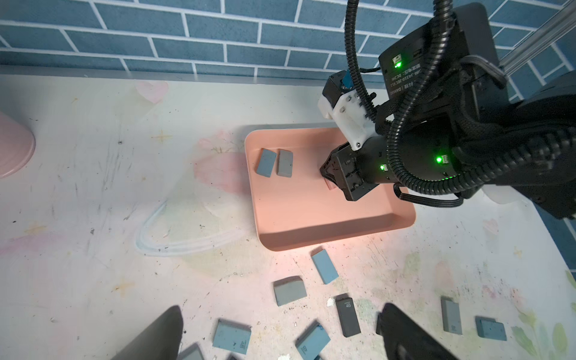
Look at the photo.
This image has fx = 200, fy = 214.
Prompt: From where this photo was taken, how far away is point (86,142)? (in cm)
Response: ~31.2 centimeters.

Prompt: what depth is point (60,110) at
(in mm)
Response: ~320 millimeters.

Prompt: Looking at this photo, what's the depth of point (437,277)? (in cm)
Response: ~35.6 centimeters.

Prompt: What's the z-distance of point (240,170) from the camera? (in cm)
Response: ~34.7 centimeters.

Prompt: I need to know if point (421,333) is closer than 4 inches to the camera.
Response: Yes.

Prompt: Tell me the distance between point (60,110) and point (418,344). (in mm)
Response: ~502 millimeters.

